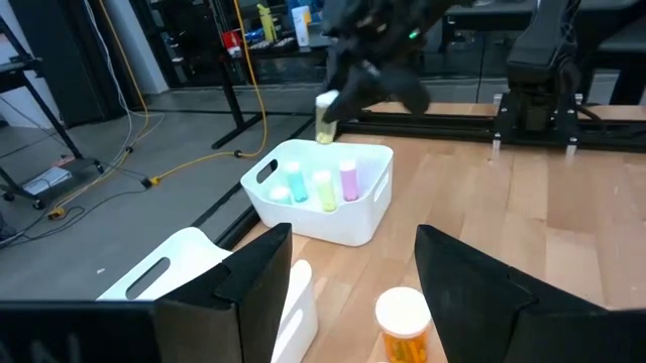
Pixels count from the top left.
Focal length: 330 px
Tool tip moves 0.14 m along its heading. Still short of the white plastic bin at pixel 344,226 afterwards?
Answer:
yes
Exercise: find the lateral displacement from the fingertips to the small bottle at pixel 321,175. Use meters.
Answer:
left: 0.018 m
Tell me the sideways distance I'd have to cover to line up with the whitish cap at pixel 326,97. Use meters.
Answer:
left: 0.011 m
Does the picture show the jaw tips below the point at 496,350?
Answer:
no
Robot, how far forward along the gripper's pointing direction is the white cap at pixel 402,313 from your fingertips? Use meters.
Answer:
0.125 m
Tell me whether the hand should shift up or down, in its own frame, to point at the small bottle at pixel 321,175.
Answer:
down
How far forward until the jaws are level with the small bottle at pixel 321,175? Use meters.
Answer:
0.360 m
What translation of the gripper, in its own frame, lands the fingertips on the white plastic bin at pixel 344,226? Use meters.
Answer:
right: 0.013 m, down: 0.138 m and forward: 0.281 m
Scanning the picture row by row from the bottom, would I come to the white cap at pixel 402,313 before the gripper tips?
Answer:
yes
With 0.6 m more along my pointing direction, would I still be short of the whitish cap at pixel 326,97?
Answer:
no
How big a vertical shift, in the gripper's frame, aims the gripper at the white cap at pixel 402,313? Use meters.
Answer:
down: 0.140 m
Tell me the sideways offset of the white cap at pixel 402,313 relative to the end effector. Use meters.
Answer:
right: 0.053 m
